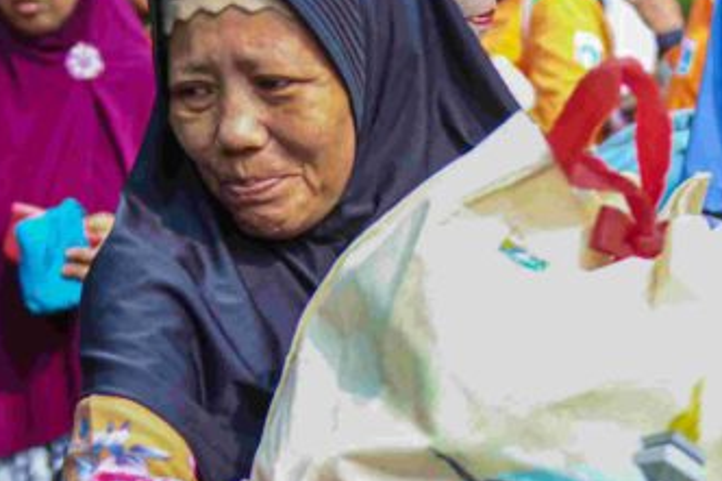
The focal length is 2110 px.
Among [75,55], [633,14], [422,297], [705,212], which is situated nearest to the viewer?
[422,297]

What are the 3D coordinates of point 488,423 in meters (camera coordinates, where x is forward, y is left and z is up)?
(1.90, -0.11, -0.16)

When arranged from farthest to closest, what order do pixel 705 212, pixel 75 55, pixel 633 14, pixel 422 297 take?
pixel 633 14, pixel 75 55, pixel 705 212, pixel 422 297

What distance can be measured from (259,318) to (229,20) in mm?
316

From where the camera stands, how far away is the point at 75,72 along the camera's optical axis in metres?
4.69

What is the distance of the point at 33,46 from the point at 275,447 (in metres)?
2.81

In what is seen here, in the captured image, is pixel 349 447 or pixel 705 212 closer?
pixel 349 447

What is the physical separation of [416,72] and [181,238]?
0.31 meters

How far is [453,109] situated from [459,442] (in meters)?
0.53

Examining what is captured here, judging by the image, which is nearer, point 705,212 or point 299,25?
point 299,25

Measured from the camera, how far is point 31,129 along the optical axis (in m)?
4.66

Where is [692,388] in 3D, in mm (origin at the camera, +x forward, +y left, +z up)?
(1927, -301, -134)

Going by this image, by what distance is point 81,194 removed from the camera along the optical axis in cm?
466

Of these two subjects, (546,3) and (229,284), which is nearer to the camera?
(229,284)

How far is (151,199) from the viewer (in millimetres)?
2278

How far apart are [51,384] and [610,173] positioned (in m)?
2.75

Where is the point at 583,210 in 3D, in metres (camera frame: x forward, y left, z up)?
(2.02, -0.21, 0.03)

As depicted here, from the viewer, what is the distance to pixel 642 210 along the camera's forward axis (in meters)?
2.05

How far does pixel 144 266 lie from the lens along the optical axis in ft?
7.19

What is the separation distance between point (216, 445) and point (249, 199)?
0.26 metres

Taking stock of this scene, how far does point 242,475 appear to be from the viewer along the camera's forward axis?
7.27 feet

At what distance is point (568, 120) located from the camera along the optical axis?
6.72 ft

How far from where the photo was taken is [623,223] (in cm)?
203
